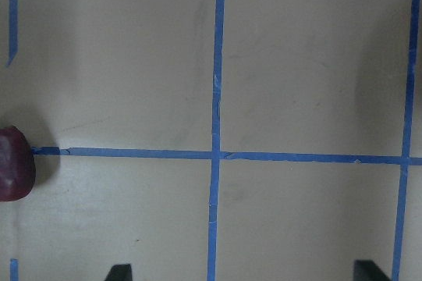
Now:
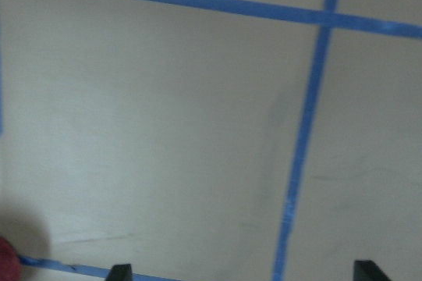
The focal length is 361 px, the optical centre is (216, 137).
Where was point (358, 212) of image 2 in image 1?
[262, 79]
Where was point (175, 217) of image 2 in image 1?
[140, 98]
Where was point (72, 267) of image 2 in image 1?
[68, 150]
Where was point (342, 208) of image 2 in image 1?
[251, 78]
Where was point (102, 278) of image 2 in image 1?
[91, 155]
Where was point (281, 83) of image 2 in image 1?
out of view
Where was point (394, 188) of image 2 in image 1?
[282, 59]
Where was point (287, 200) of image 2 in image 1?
[214, 76]
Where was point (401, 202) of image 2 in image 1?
[289, 68]
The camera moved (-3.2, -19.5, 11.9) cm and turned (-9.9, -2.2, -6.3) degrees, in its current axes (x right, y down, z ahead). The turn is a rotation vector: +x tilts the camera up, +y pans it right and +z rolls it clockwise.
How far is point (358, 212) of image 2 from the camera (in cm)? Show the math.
Match in image 1: (262, 79)
Lens distortion: small
Without the rotation = (262, 79) rotated by (9.9, 2.2, 6.3) degrees = (288, 19)
Shift in y = 19 - 212 = -193 px
Pixels from centre = 19 - 137 = -118 px
Depth = (focal length · move down - pixels from centre · move ahead) / shift = (361 · (-19.5) - (-118) · 11.9) / (-193) = (-7039.5 - (-1404.2)) / (-193) = -5635.3 / (-193) = 29.2 cm
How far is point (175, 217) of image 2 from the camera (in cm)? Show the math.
Match in image 1: (140, 98)
Lens distortion: small
Without the rotation = (140, 98) rotated by (9.9, 2.2, 6.3) degrees = (160, 26)
Shift in y = 26 - 217 = -191 px
Pixels from centre = 26 - 137 = -111 px
Depth = (focal length · move down - pixels from centre · move ahead) / shift = (361 · (-19.5) - (-111) · 11.9) / (-191) = (-7039.5 - (-1320.9)) / (-191) = -5718.6 / (-191) = 29.9 cm
